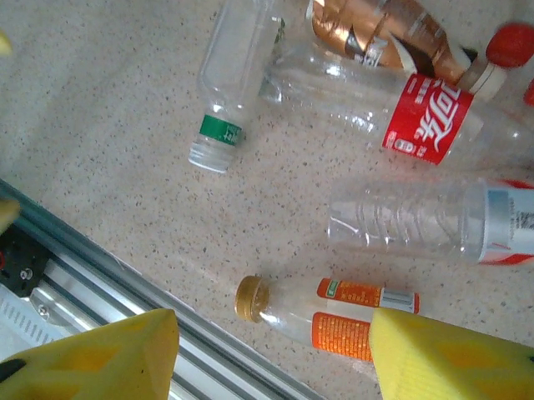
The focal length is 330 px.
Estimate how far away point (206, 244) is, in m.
0.344
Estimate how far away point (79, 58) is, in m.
0.409
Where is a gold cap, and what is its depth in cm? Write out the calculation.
Position in the image: (249, 298)
Endpoints: (249, 321), (254, 276)
Span in the image = √((254 - 249)² + (321 - 276)²) = 45 px
Physical span ≈ 3.8 cm
Distance = focal length × physical span / span in the image = 330 × 3.8 / 45 = 27.9 cm
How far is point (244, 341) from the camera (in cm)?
32.7
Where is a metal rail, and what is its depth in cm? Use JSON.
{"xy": [125, 284], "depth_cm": 37.4}
